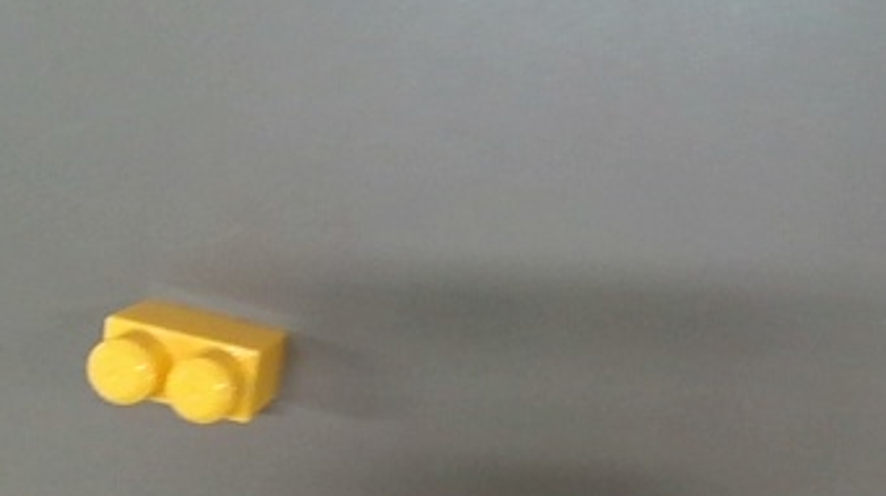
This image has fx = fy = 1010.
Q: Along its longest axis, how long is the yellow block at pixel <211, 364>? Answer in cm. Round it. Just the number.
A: 7
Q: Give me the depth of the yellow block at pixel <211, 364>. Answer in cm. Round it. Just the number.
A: 39
